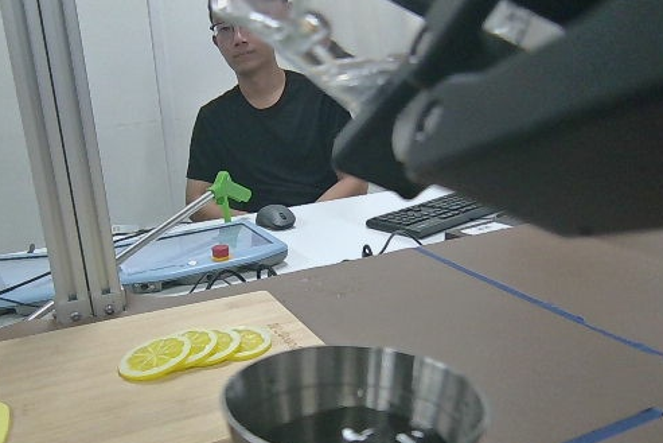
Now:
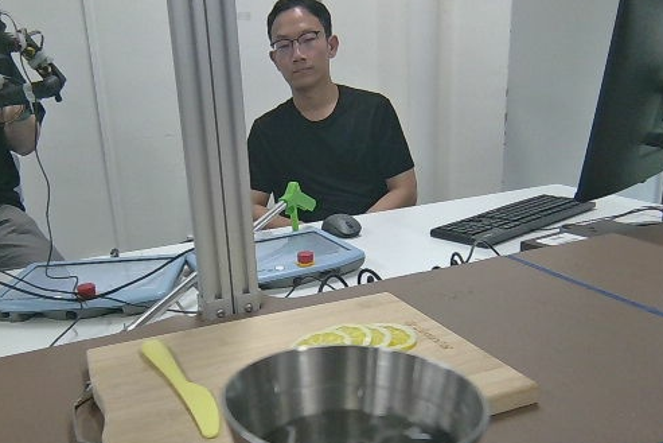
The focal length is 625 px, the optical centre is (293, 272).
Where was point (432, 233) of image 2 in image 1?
[367, 224]
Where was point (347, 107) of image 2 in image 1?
[294, 93]
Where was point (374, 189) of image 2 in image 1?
[322, 178]
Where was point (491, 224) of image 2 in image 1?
[429, 214]
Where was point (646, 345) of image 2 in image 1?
[527, 347]
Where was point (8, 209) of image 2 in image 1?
out of view
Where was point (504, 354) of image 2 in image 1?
hidden
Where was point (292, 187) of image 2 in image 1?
[222, 177]
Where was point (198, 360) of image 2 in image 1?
[18, 371]
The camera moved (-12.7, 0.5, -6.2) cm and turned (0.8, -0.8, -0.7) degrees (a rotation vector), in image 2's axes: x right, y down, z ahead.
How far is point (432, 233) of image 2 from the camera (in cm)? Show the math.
Match in image 1: (367, 224)
Lens distortion: small
With the camera's turn undone = (367, 224) rotated by (-0.8, 0.8, 0.7) degrees = (376, 234)
Disparity in x = 376 - 432 = -56 px
Pixels from centre = 376 - 293 = 83 px
Depth = (focal length * move right - pixels from centre * move ahead) / disparity = (625 * (-12.7) - 83 * (-6.2)) / (-56) = (-7937.5 - (-514.6)) / (-56) = -7422.9 / (-56) = 132.6 cm
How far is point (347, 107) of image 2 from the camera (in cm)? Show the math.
Match in image 1: (294, 93)
Lens distortion: small
With the camera's turn undone = (294, 93) rotated by (-0.8, 0.8, 0.7) degrees = (305, 102)
Disparity in x = 305 - 347 = -42 px
Pixels from centre = 305 - 293 = 12 px
Depth = (focal length * move right - pixels from centre * move ahead) / disparity = (625 * (-12.7) - 12 * (-6.2)) / (-42) = (-7937.5 - (-74.4)) / (-42) = -7863.1 / (-42) = 187.2 cm
